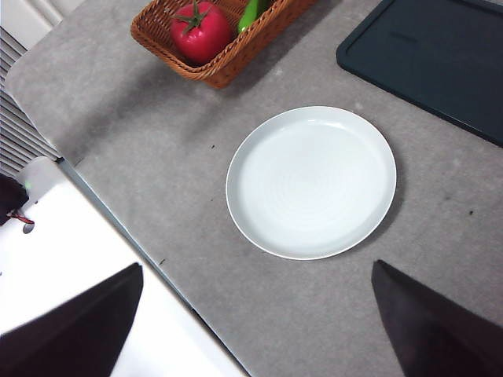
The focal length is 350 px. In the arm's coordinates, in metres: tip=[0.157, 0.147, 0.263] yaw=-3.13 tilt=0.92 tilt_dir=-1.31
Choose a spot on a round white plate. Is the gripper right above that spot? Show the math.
Round white plate: at (312, 183)
Where the gripper would land: (341, 344)
Gap right in the picture ≈ -0.011 m
Gap up in the picture ≈ 0.164 m
Picture right, in the arm's axes = (cos(yaw), sin(yaw)) = (cos(-3.13), sin(-3.13)) = (-1.000, -0.012)
Picture up, in the arm's axes = (-sin(yaw), cos(yaw)) = (0.012, -1.000)
Move = gap right * picture right + gap up * picture up = -0.011 * (-1.000, -0.012) + 0.164 * (0.012, -1.000) = (0.013, -0.164) m
Goal = tip + move = (0.157, 0.147) + (0.013, -0.164) = (0.170, -0.017) m
Distance to move = sqrt(0.013^2 + (-0.164)^2) = 0.165 m
Lined up (within 0.02 m)? 0.165 >= 0.02, so no
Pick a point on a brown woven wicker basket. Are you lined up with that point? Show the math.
Brown woven wicker basket: at (229, 64)
Where the gripper would land: (341, 344)
Gap right in the picture ≈ -0.101 m
Gap up in the picture ≈ 0.336 m
Picture right, in the arm's axes = (cos(yaw), sin(yaw)) = (cos(-3.13), sin(-3.13)) = (-1.000, -0.012)
Picture up, in the arm's axes = (-sin(yaw), cos(yaw)) = (0.012, -1.000)
Move = gap right * picture right + gap up * picture up = -0.101 * (-1.000, -0.012) + 0.336 * (0.012, -1.000) = (0.105, -0.335) m
Goal = tip + move = (0.157, 0.147) + (0.105, -0.335) = (0.262, -0.188) m
Distance to move = sqrt(0.105^2 + (-0.335)^2) = 0.351 m
Lined up (within 0.02 m)? 0.351 >= 0.02, so no
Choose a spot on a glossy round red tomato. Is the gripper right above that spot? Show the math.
Glossy round red tomato: at (200, 32)
Where the gripper would land: (341, 344)
Gap right in the picture ≈ -0.134 m
Gap up in the picture ≈ 0.381 m
Picture right, in the arm's axes = (cos(yaw), sin(yaw)) = (cos(-3.13), sin(-3.13)) = (-1.000, -0.012)
Picture up, in the arm's axes = (-sin(yaw), cos(yaw)) = (0.012, -1.000)
Move = gap right * picture right + gap up * picture up = -0.134 * (-1.000, -0.012) + 0.381 * (0.012, -1.000) = (0.139, -0.379) m
Goal = tip + move = (0.157, 0.147) + (0.139, -0.379) = (0.296, -0.232) m
Distance to move = sqrt(0.139^2 + (-0.379)^2) = 0.404 m
Lined up (within 0.02 m)? 0.404 >= 0.02, so no
